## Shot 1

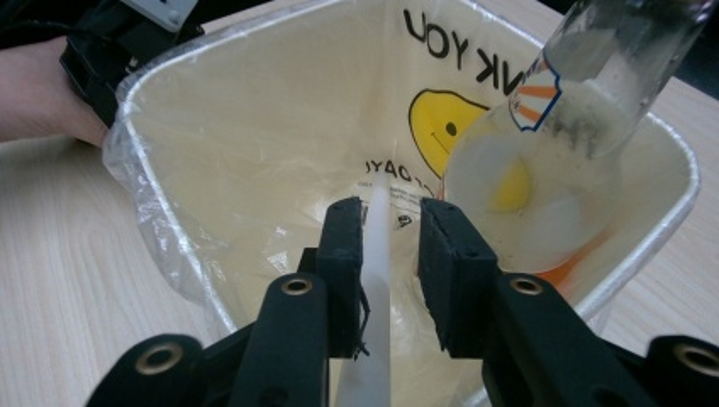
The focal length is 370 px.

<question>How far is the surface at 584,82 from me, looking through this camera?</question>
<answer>9.5 cm</answer>
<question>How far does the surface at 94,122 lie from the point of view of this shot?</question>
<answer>24.1 cm</answer>
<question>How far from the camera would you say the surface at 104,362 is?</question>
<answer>21.5 cm</answer>
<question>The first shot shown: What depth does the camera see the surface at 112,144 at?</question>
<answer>12.4 cm</answer>
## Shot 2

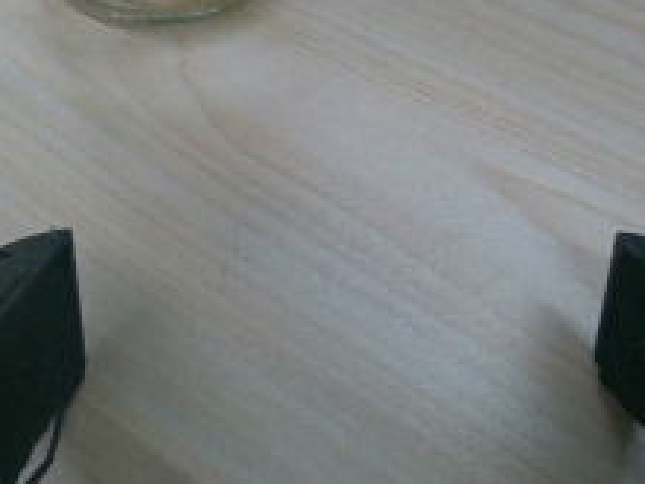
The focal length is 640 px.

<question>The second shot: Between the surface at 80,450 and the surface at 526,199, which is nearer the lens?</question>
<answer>the surface at 80,450</answer>
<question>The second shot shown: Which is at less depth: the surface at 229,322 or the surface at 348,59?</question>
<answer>the surface at 229,322</answer>
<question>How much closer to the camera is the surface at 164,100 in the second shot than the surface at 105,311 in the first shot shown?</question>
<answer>10.9 cm</answer>
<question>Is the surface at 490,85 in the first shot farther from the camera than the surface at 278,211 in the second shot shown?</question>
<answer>yep</answer>
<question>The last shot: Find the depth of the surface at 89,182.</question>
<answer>11.3 cm</answer>
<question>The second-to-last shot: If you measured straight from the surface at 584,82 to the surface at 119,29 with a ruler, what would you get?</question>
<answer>24.2 cm</answer>
